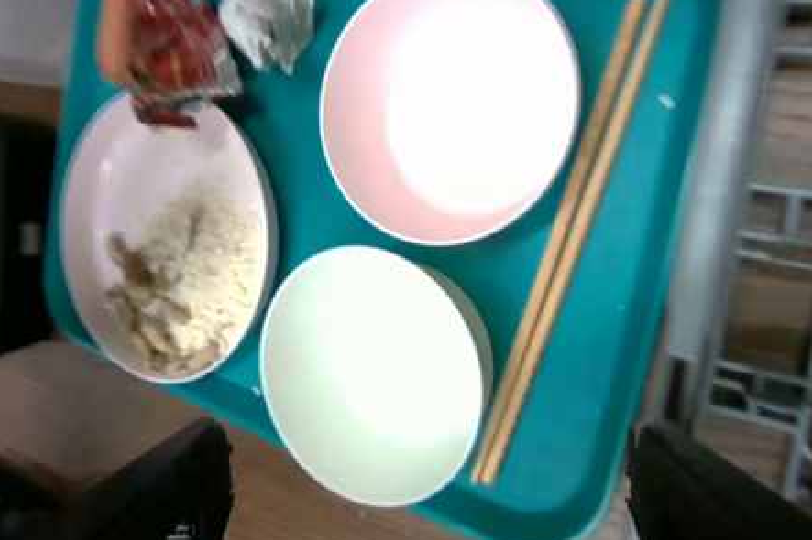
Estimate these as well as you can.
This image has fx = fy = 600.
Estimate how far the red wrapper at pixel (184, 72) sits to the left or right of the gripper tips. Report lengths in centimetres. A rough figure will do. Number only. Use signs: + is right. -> -15
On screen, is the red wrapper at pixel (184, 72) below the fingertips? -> no
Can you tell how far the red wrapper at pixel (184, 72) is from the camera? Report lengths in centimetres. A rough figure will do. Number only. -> 35
